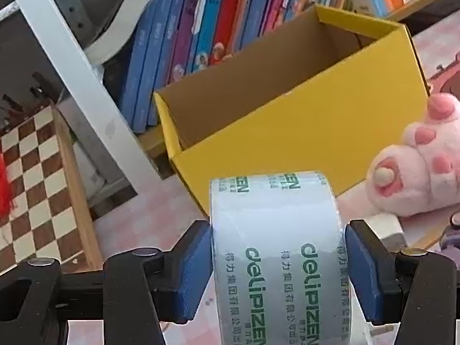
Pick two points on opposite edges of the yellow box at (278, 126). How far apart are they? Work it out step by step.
Physical size ≈ 23.7 cm
Edge pixels: (181, 179), (414, 53)
Size in the image = sqrt((414 - 181)^2 + (179 - 53)^2) = 265 px
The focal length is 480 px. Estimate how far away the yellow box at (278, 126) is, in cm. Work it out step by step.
Distance from the camera = focal length * physical size / size in the image = 480 * 23.7 / 265 = 42.9 cm
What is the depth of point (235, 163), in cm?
39.9
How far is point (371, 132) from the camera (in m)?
0.440
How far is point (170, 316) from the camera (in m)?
0.097
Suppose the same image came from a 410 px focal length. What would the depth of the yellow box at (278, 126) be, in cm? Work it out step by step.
Distance from the camera = focal length * physical size / size in the image = 410 * 23.7 / 265 = 36.7 cm
